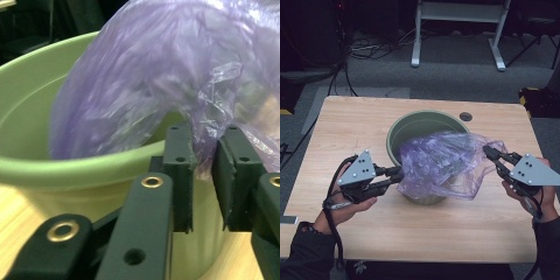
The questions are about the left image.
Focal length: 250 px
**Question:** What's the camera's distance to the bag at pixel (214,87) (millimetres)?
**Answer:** Its depth is about 108 mm.

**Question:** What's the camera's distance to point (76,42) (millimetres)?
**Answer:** Its depth is about 268 mm.

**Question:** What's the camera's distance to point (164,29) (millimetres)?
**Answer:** Its depth is about 128 mm.

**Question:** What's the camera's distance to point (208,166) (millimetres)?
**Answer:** Its depth is about 99 mm.

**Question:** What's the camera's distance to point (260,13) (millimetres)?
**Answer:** Its depth is about 121 mm.

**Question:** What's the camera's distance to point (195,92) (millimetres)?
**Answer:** Its depth is about 109 mm.

